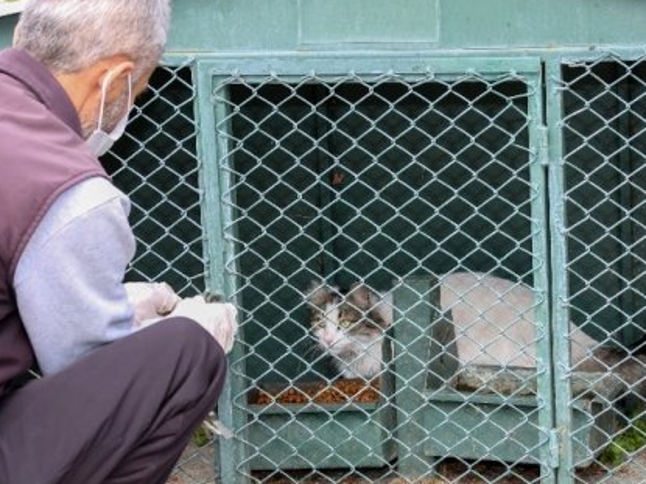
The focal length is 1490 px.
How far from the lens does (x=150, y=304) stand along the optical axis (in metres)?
3.51

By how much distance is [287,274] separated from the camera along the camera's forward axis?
548 cm

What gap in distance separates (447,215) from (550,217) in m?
1.49

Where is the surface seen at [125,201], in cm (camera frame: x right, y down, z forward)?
(-41, -8, 313)

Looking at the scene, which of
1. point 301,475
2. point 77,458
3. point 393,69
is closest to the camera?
point 77,458

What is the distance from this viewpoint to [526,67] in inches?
151

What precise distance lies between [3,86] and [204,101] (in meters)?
1.15

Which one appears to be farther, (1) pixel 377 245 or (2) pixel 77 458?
(1) pixel 377 245

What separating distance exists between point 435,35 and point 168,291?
98 centimetres

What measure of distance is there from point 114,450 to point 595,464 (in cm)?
217

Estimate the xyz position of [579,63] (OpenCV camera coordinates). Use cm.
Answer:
(66, -46, 384)

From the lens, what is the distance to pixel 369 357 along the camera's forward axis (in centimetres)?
511

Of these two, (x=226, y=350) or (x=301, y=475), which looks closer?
(x=226, y=350)

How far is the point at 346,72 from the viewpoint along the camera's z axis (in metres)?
3.95

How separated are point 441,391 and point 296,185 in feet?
4.02

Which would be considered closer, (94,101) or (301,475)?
(94,101)

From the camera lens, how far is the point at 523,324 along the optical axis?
16.0ft

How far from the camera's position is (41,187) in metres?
2.78

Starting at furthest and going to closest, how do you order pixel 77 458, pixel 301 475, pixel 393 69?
pixel 301 475 > pixel 393 69 > pixel 77 458

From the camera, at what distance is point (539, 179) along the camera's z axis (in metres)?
3.90

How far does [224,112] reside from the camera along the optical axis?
13.4 ft

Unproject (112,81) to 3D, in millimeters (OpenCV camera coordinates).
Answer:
(-438, -334, 3141)

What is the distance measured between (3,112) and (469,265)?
2.85 m
